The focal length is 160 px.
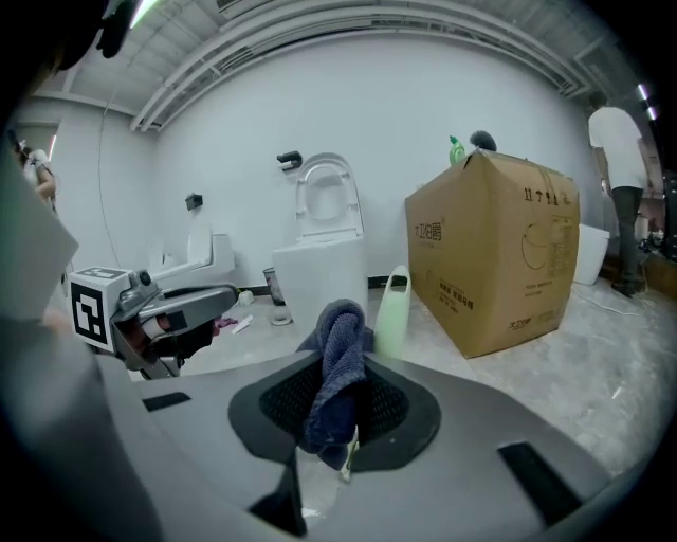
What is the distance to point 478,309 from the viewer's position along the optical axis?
15.18 inches

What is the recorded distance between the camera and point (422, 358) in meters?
0.483

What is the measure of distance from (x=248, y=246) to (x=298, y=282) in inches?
42.16

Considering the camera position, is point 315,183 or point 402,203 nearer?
point 315,183

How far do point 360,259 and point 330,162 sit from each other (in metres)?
0.680

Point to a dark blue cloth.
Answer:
(336, 365)

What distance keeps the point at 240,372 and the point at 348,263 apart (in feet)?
1.393

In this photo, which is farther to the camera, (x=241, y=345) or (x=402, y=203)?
(x=402, y=203)

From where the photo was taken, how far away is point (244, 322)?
2.894ft

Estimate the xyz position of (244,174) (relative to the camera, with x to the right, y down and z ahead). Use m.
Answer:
(-0.805, -0.834, 1.116)

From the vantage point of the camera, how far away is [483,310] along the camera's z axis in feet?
1.218

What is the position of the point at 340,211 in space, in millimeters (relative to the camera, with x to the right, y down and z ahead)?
(3, -346, 870)

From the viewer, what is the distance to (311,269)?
1.473ft

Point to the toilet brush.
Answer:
(394, 306)

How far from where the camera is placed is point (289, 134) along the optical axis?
3.273 ft

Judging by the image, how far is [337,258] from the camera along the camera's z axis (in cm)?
45.4

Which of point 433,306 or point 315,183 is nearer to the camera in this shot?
point 433,306

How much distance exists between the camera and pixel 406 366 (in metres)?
0.075

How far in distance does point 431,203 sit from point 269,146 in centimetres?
128.1
